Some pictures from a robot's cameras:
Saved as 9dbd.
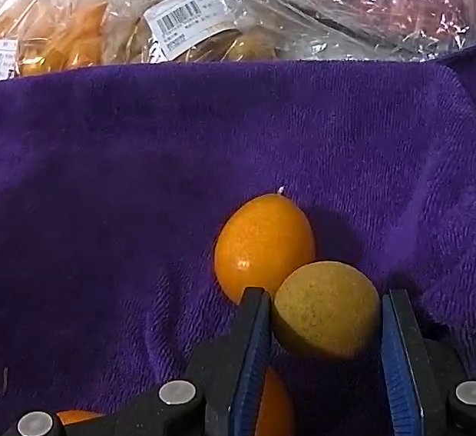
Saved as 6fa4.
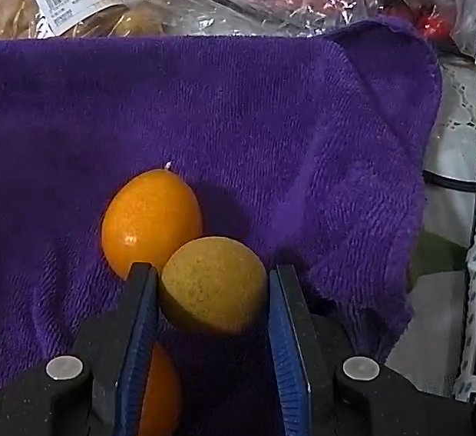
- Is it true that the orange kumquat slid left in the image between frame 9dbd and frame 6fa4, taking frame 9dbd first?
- yes
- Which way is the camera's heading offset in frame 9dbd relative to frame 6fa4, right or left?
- left
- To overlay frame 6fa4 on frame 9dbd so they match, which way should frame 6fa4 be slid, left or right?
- right
